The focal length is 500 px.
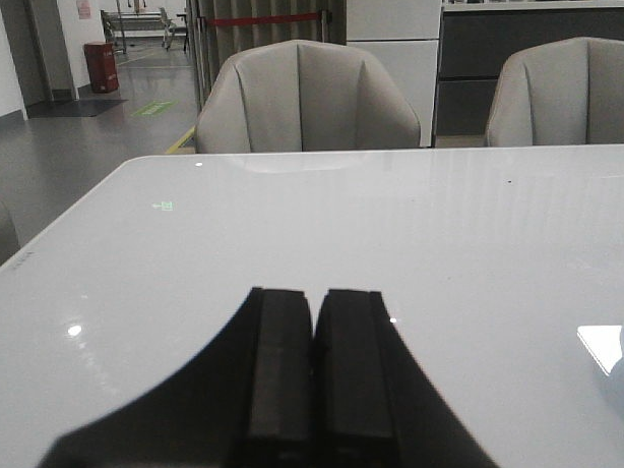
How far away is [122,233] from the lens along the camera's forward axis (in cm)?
60.8

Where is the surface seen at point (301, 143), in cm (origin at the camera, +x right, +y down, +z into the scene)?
(-2.5, -21.0, 115.5)

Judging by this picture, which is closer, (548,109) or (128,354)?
(128,354)

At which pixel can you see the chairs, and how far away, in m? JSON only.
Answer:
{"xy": [307, 99], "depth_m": 1.130}

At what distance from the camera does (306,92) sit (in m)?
1.13

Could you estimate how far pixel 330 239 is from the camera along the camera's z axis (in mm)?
573

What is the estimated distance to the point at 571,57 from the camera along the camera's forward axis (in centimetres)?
101.8

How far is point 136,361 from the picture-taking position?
397 millimetres

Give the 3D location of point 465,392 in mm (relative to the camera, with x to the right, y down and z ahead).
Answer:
(107, 110, 354)

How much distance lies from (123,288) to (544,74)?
91.8cm

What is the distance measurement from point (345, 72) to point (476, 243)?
67.2 centimetres

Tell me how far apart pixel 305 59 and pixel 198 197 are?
0.56 metres

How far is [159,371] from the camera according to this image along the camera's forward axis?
0.38 m

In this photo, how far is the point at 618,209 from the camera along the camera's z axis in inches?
24.20

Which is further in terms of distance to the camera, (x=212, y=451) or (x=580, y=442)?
(x=580, y=442)

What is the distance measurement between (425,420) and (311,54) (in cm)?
112.8

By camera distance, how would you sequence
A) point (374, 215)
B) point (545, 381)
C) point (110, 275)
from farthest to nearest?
1. point (374, 215)
2. point (110, 275)
3. point (545, 381)

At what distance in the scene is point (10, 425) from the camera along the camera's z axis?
1.130 ft
